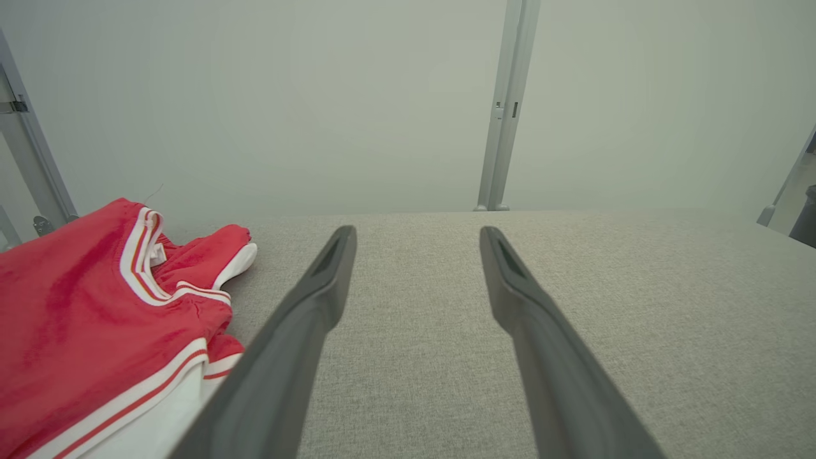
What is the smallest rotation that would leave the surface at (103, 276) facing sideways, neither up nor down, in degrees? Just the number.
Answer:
70
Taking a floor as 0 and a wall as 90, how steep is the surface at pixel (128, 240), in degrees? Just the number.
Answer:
38
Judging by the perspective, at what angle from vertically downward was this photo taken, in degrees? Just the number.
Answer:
59
